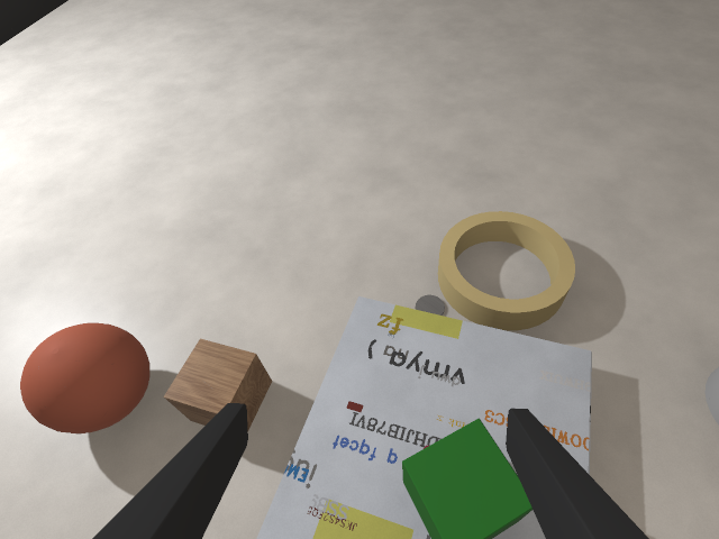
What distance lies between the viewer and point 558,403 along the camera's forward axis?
0.249 meters

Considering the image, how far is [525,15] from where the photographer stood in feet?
2.052

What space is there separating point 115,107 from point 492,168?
18.43 inches

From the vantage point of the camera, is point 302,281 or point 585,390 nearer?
point 585,390

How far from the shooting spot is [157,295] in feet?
1.165

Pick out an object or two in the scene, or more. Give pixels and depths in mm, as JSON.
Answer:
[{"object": "cube", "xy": [465, 486], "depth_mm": 189}, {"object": "ball", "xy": [84, 377], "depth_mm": 247}, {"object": "book", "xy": [411, 405], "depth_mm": 257}, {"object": "coin", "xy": [430, 304], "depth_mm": 322}]

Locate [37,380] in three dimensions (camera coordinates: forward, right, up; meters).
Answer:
(0.244, -0.176, -0.061)

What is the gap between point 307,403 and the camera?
0.286 metres

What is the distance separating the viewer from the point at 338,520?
224 mm

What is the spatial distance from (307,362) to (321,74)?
1.345 feet

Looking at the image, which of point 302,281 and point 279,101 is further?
point 279,101

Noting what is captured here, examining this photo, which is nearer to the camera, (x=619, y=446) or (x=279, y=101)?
(x=619, y=446)

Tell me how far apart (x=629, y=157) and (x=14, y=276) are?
1.879 ft

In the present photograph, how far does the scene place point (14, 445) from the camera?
28.8 cm

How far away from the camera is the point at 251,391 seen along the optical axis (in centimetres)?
27.1

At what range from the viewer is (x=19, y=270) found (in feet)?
1.272

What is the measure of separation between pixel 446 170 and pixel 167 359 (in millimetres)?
296

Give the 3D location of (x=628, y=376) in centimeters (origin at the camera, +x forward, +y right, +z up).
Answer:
(27.5, 17.7, -7.1)
